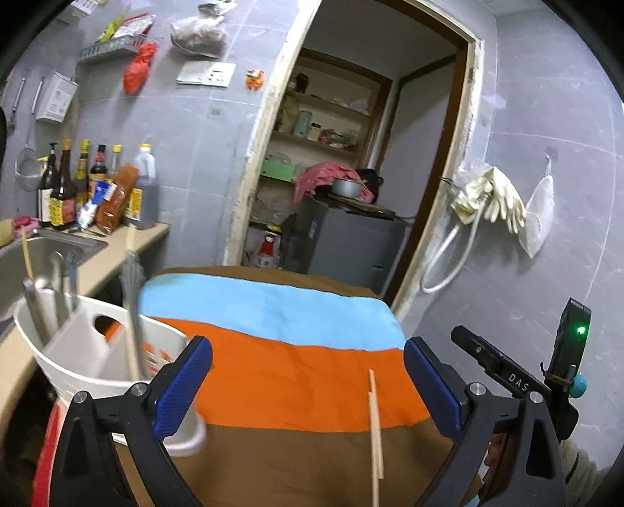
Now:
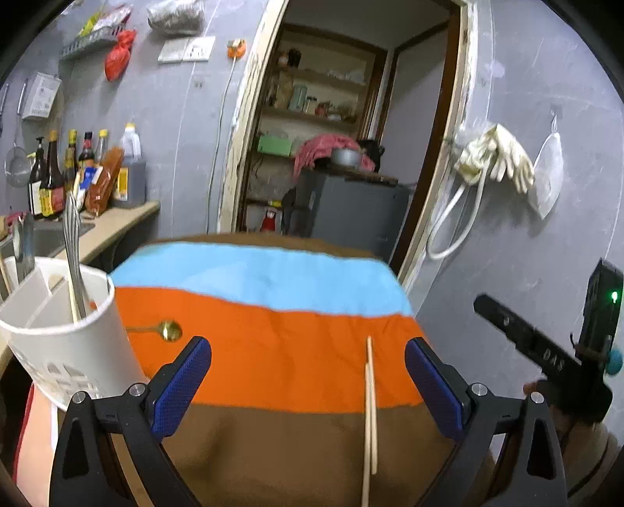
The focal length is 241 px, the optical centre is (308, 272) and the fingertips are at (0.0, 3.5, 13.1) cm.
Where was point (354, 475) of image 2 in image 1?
[364, 480]
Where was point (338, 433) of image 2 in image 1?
[349, 448]
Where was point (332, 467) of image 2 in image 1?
[346, 474]
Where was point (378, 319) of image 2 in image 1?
[380, 353]
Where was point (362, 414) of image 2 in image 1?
[367, 432]
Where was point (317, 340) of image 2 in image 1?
[328, 371]
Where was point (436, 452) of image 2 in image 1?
[431, 463]
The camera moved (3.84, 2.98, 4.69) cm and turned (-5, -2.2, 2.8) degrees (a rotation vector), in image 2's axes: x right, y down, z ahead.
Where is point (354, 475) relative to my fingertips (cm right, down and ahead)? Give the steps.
Match in image 1: (364, 480)
Lens distortion: too large to triangulate
Depth by eye ≈ 14.5 cm
Right of the camera ≈ 3.8 cm
Down from the camera ≈ 17.1 cm
From the fingertips = (right, down, depth) − fingertips = (3.8, 17.1, 14.5) − (0.0, 3.5, 13.1) = (3.8, 13.6, 1.4) cm
If I closed now, would that point be between the fingertips? no
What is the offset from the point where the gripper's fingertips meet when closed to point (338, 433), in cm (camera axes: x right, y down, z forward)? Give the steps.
Match in image 1: (349, 448)
Lens distortion: too large to triangulate
Depth by eye ≈ 18.3 cm
Right of the camera ≈ 2.8 cm
Down from the camera ≈ 14.8 cm
From the fingertips = (right, down, depth) − fingertips = (2.8, 14.8, 18.3) − (0.0, 3.5, 13.1) = (2.8, 11.3, 5.2) cm
If I closed now, would that point be between the fingertips? no
